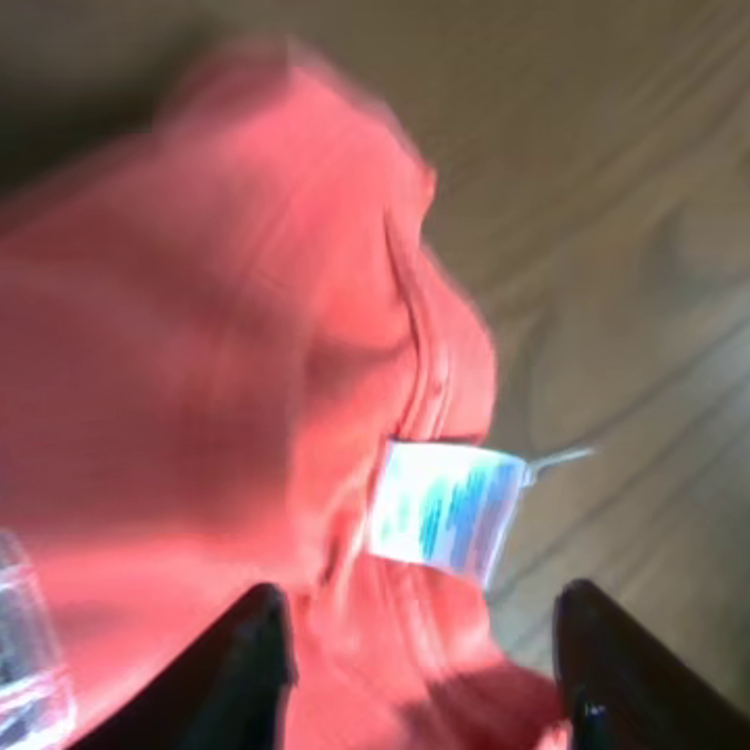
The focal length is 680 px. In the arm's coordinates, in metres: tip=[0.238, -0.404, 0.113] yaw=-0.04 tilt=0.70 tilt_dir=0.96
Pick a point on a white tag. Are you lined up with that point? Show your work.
White tag: pixel (448, 486)
Spot straight below the gripper: (258, 533)
Error right in the picture: about 0.055 m
Error up in the picture: about 0.014 m
Picture right, in the arm's axes = (cos(yaw), sin(yaw)) = (cos(-0.04), sin(-0.04)) = (0.999, -0.040)
Picture up, in the arm's axes = (-sin(yaw), cos(yaw)) = (0.040, 0.999)
Move = error right * picture right + error up * picture up = 0.055 * (0.999, -0.040) + 0.014 * (0.040, 0.999) = (0.056, 0.012) m
Target = tip + move = (0.238, -0.404) + (0.056, 0.012) = (0.294, -0.392) m
Distance to move = sqrt(0.056^2 + 0.012^2) = 0.057 m
Lined up (within 0.02 m)? 0.057 >= 0.02, so no
